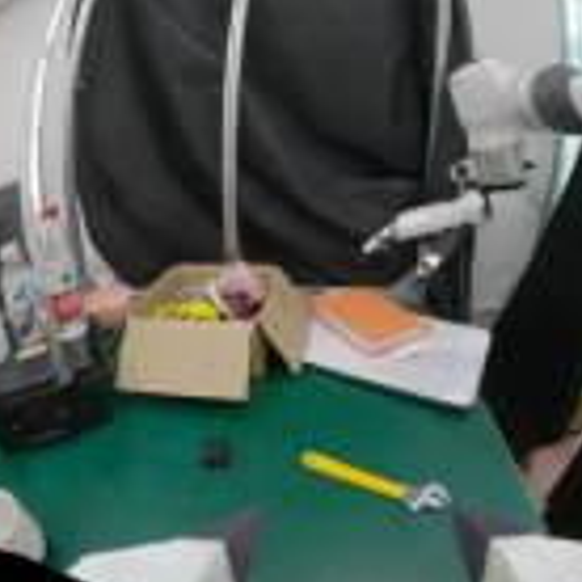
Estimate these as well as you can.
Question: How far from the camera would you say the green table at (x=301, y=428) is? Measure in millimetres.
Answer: 522 mm

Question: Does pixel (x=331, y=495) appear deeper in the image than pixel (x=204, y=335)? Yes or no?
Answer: no

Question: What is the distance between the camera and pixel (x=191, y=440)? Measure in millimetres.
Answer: 503 mm

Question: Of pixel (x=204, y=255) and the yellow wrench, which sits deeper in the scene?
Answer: pixel (x=204, y=255)

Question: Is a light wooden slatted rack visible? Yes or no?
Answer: no

